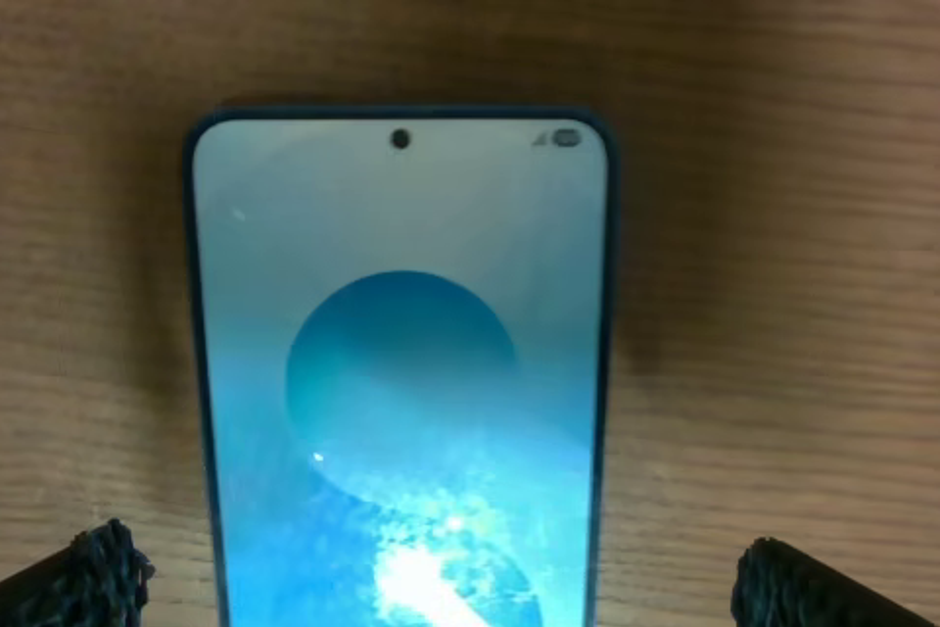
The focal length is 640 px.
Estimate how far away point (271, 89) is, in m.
0.113
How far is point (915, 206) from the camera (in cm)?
12.3
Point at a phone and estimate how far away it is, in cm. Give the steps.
Pixel: (404, 226)
Endpoints: (202, 406), (602, 406)
Size in the image = 602 − 202 = 400 px
Actual size ≈ 7.4 cm
Distance from the camera = focal length × actual size / size in the image = 640 × 7.4 / 400 = 11.8 cm
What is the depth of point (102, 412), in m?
0.124
